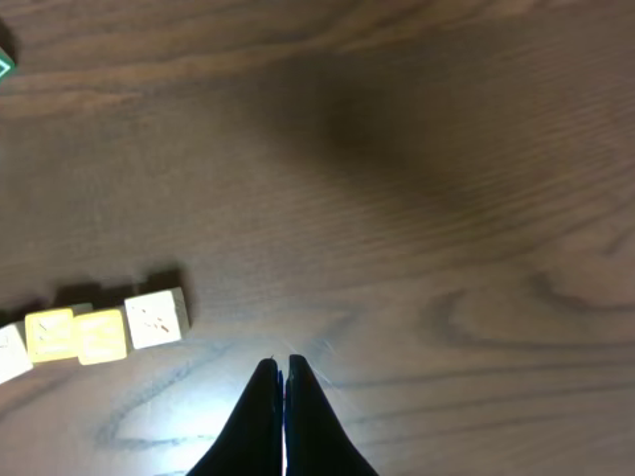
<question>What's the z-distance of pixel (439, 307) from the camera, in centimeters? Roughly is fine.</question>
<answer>30 centimeters.</answer>
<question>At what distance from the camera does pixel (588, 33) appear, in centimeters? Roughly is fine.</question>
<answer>32 centimeters.</answer>
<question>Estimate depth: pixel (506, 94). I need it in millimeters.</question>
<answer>310 millimeters.</answer>
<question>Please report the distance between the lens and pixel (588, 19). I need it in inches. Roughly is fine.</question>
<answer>13 inches.</answer>
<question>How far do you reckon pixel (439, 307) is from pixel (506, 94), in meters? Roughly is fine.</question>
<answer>0.15 meters.</answer>
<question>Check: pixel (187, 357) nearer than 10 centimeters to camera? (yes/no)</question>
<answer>No.</answer>
